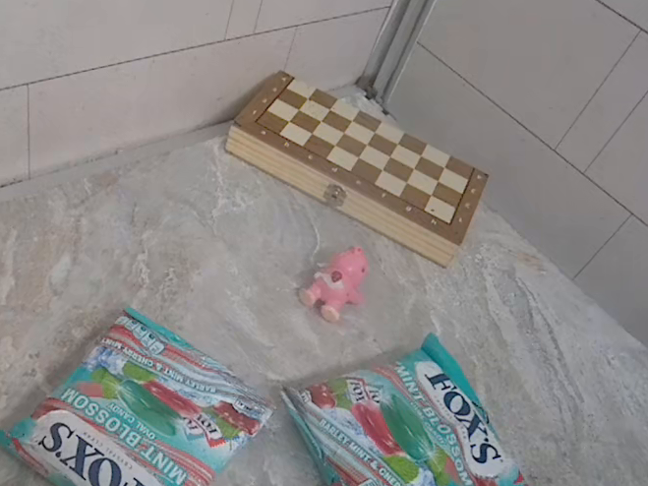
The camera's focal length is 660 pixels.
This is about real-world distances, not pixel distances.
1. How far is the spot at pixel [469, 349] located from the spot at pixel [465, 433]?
Straight line: 10.4 cm.
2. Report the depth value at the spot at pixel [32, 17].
The depth is 50.7 cm.
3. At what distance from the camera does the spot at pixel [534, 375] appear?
The camera is 61.7 cm from the spot at pixel [534, 375].
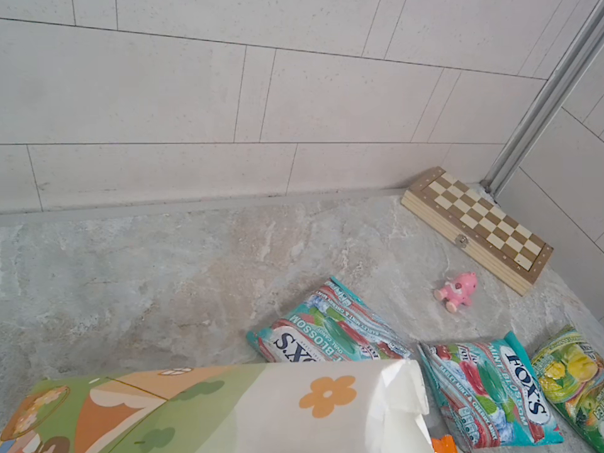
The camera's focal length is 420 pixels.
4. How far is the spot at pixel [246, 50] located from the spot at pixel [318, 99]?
Straight line: 12.2 cm.
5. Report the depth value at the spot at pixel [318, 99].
The depth is 60.0 cm.
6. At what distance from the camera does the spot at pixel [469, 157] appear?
The camera is 81.9 cm from the spot at pixel [469, 157].
